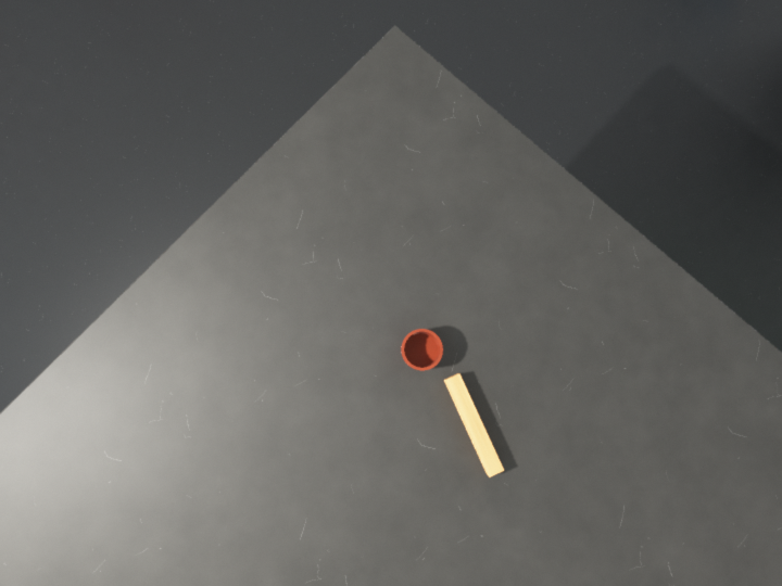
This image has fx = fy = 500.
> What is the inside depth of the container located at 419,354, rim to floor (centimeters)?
2.1 cm
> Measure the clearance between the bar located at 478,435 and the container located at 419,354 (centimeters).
1.7 cm
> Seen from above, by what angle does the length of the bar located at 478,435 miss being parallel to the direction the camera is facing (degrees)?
24 degrees
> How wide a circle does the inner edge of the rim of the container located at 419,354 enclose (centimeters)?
3.4 cm
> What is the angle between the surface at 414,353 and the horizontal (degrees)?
0 degrees
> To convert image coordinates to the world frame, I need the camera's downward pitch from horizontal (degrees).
82 degrees
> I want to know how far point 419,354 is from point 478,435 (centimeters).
9.4 cm
